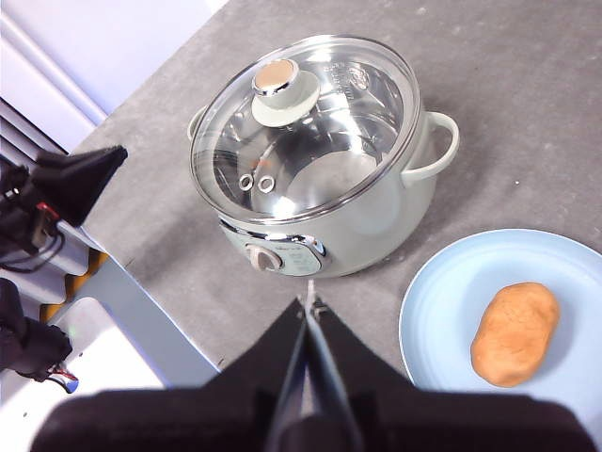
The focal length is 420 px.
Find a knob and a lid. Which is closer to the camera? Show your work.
Knob: at (264, 259), depth ≈ 41.3 cm
Lid: at (312, 122), depth ≈ 51.5 cm
Depths: 41.3 < 51.5
Closer: knob
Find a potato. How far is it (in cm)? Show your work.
Position in the image: (519, 320)
Opposite edges: (494, 384), (534, 283)
Span in pixels = √((534 - 494)² + (384 - 283)²) = 109 px
Physical span ≈ 8.9 cm
Depth = focal length · physical span / span in pixels = 420 · 8.9 / 109 = 34.3 cm
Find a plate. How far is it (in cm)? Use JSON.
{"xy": [452, 289], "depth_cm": 41.6}
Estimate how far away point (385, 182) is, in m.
0.367
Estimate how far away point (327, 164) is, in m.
0.538
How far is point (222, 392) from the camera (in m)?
0.060
